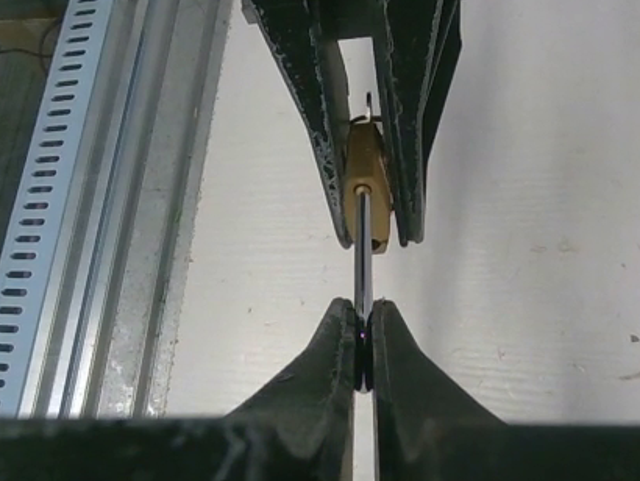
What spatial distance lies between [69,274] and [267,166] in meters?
0.133

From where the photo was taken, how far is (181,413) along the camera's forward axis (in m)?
0.319

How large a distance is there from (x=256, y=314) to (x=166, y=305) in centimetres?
5.6

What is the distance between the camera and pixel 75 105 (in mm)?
408

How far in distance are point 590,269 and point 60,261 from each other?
0.976 feet

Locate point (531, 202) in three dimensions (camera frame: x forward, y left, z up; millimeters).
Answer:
(301, -107, 19)

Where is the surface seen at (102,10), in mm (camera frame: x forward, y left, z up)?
(429, 149, 158)

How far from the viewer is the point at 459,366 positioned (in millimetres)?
286

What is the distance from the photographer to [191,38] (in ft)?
1.310

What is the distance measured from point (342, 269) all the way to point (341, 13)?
15.1 cm

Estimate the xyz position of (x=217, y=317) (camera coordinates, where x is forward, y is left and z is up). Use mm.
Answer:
(330, 54, -41)

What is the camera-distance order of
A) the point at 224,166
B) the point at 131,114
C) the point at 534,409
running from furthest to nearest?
the point at 131,114, the point at 224,166, the point at 534,409

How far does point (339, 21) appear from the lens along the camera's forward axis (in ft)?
0.654

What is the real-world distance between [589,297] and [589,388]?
42 millimetres

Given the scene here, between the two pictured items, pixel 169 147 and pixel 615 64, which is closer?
pixel 615 64

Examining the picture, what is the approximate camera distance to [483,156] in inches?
12.41

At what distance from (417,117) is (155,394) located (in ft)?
0.751

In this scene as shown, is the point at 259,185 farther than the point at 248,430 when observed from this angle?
Yes

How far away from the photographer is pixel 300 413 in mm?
82

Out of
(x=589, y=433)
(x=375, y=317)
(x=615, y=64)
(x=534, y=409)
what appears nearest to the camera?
(x=589, y=433)

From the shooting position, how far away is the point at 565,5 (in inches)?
12.96

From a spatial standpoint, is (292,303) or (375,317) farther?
(292,303)

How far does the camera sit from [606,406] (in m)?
0.263
